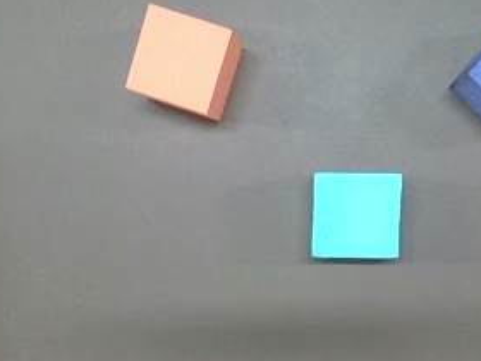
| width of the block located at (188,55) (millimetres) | 71 |
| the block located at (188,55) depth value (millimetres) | 450 |
